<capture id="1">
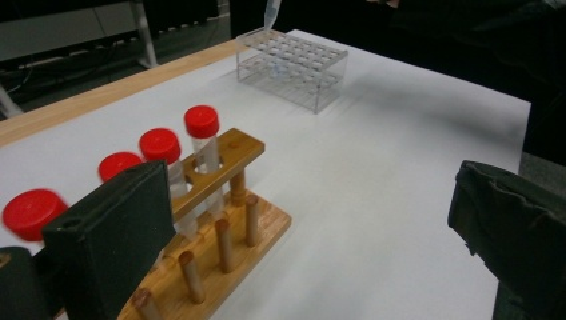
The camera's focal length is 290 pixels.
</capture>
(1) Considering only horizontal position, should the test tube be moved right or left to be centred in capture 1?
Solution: right
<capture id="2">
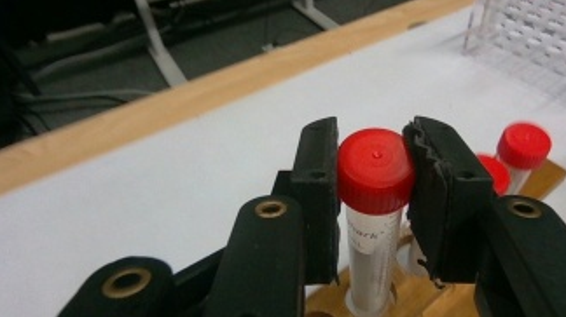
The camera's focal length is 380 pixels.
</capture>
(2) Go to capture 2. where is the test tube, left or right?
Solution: right
